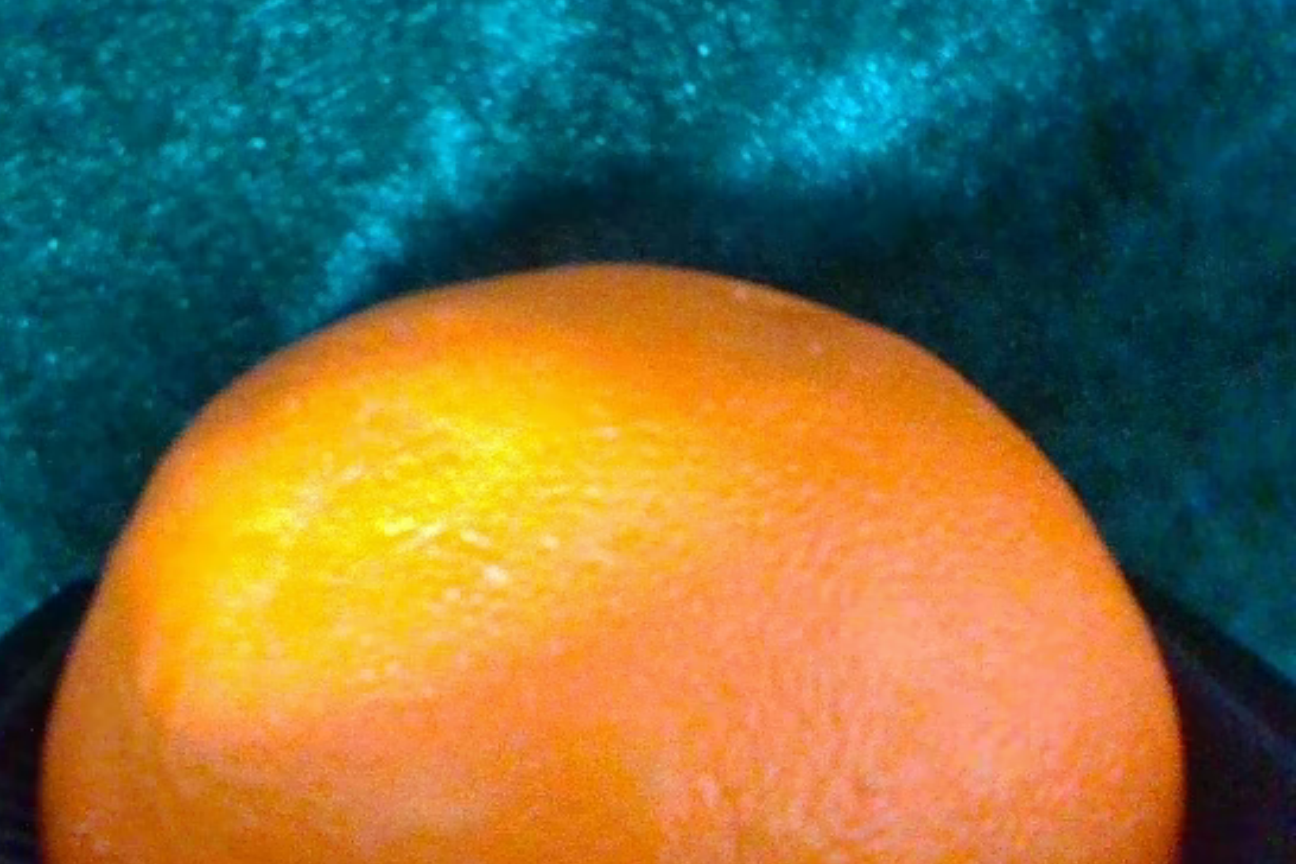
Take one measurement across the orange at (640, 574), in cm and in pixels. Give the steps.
True size ≈ 6.2 cm
Endpoints: (103, 574), (1119, 574)
Size in the image = 1119 - 103 = 1016 px
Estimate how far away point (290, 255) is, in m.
0.116
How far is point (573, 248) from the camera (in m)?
0.117
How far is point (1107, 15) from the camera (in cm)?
11.1
